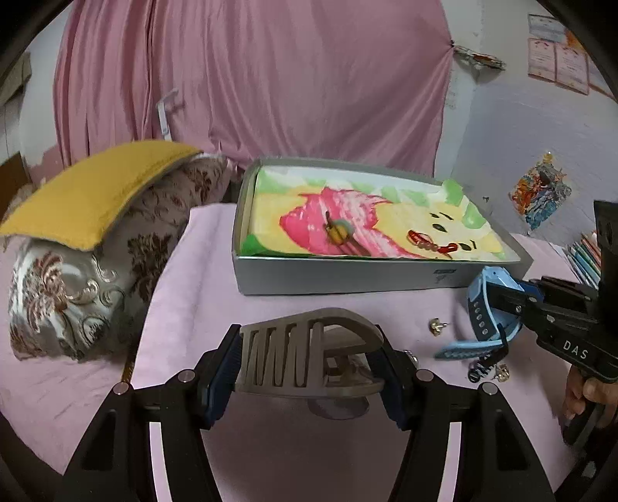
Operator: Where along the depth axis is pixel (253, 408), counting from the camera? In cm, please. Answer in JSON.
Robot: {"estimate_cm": 11.5}
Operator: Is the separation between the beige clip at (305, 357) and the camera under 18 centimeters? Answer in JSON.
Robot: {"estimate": true}
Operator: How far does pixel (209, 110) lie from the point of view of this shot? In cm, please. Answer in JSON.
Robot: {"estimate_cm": 95.8}
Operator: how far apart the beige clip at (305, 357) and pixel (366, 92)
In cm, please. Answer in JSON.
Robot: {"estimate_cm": 129.6}
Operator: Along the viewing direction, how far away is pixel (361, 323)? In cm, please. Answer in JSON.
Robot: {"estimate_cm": 7.8}
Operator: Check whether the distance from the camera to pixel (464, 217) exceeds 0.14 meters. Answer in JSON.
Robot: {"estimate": true}
